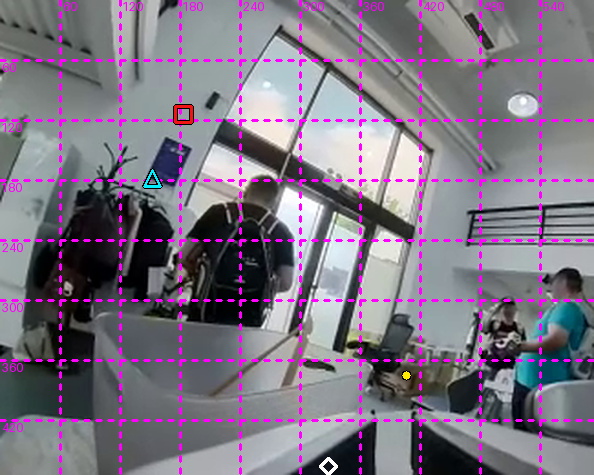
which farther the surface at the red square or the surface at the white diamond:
surface at the red square
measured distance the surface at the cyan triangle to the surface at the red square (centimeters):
76
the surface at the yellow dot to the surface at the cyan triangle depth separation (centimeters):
48
